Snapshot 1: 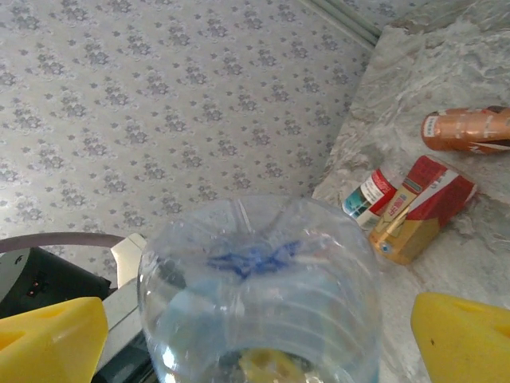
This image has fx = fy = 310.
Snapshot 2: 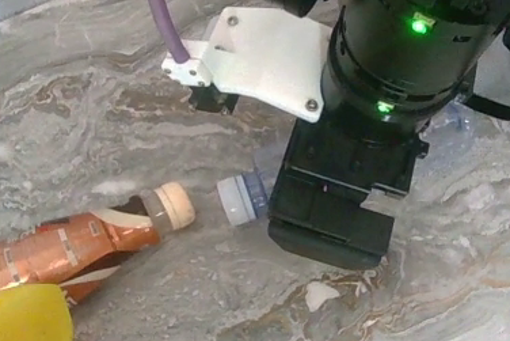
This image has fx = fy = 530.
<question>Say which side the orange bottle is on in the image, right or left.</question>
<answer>Left</answer>
